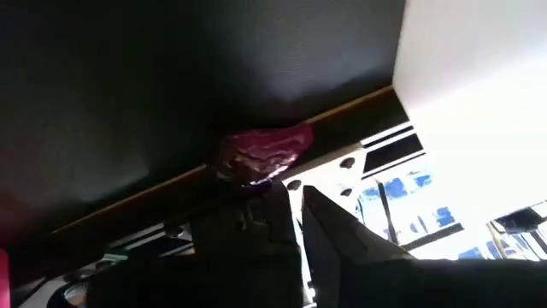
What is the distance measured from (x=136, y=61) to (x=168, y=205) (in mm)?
76

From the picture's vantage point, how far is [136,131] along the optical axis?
9.6cm

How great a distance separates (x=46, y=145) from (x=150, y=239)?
69 mm

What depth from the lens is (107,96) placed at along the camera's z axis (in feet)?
0.266

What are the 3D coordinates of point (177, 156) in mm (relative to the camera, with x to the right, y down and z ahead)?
(-40, 1, 114)

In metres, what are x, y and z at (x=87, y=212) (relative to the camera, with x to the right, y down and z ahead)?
(-0.087, 0.027, 0.129)

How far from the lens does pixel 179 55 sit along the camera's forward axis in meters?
0.078

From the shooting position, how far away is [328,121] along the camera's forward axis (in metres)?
0.126

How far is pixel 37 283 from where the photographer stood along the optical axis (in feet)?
0.450

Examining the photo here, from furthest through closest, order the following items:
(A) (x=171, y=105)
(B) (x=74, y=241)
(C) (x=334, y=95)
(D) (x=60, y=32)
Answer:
(B) (x=74, y=241) → (C) (x=334, y=95) → (A) (x=171, y=105) → (D) (x=60, y=32)

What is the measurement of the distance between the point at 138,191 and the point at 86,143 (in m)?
0.040

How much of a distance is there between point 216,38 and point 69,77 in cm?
4.0

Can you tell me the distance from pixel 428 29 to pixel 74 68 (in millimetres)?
108

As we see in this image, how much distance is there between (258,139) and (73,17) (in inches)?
2.67

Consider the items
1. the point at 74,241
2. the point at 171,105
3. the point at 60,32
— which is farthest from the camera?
the point at 74,241

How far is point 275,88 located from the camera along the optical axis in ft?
0.328

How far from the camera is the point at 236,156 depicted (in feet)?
0.362

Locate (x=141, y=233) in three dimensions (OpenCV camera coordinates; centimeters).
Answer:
(-6.3, 3.8, 13.3)

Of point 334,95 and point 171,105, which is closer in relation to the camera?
point 171,105

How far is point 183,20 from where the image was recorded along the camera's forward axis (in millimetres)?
70

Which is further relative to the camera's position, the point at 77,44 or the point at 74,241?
the point at 74,241

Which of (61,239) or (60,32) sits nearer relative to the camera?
(60,32)

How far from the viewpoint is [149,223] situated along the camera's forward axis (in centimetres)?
13.1
